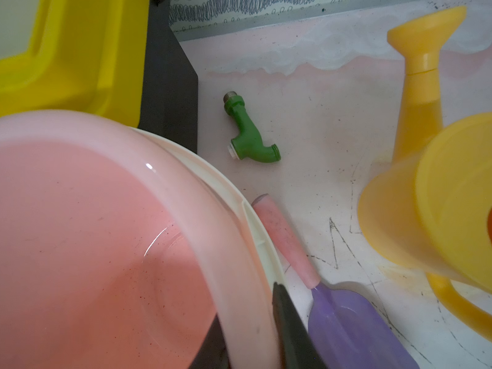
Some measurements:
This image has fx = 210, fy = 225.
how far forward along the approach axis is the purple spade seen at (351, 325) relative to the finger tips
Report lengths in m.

0.060m.

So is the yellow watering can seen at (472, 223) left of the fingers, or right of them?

Confirmed: right.

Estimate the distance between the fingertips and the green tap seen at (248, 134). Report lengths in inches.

7.4in.

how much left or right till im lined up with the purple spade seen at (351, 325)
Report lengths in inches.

It comes to 3.7in right.

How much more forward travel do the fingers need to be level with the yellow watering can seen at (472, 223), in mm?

Roughly 27mm.

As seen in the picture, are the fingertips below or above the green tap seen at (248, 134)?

The fingertips appear below the green tap seen at (248, 134) in the picture.

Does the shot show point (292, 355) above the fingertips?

No.

